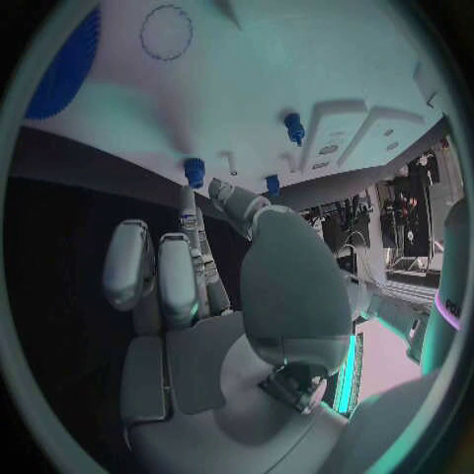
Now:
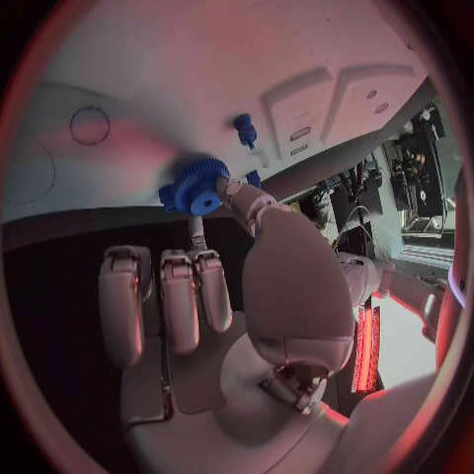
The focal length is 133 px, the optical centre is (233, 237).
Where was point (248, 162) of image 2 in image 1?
[276, 163]
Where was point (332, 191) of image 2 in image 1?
[323, 219]
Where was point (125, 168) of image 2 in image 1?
[171, 113]
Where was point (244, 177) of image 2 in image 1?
[263, 179]
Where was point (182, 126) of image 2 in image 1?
[247, 98]
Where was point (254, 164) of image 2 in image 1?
[281, 167]
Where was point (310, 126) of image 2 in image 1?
[337, 146]
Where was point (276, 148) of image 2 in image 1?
[303, 158]
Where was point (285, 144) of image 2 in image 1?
[314, 156]
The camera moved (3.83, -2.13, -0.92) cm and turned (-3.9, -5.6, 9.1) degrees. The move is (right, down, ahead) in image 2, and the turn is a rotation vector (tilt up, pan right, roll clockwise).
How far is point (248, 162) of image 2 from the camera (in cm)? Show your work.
Match in image 1: (276, 163)
Lens distortion: too large to triangulate
Depth ≈ 15.8 cm
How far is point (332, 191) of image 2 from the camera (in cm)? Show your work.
Match in image 1: (323, 219)
Lens distortion: too large to triangulate
Depth ≈ 110.5 cm
